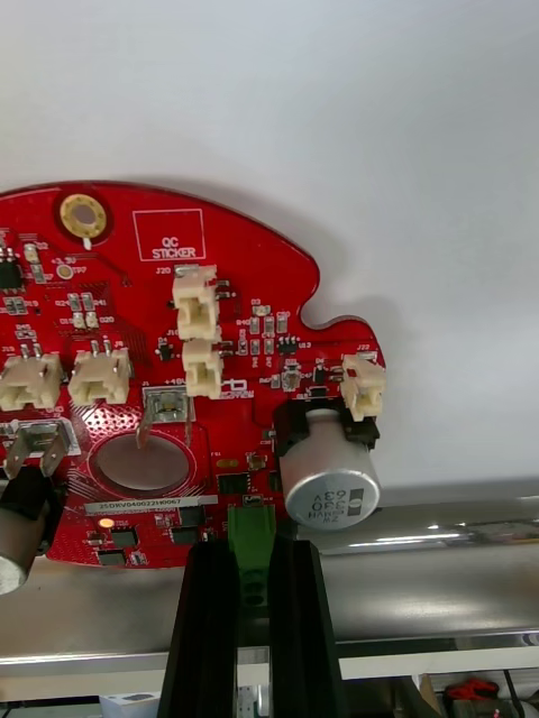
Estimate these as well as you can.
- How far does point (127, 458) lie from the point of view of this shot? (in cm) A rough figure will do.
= 9
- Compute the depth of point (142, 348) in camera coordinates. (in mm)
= 76
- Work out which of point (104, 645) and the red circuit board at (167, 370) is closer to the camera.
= red circuit board at (167, 370)
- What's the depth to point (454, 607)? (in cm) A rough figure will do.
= 11
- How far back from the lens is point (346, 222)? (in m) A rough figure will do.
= 0.07
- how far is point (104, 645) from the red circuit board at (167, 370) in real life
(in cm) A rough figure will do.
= 8
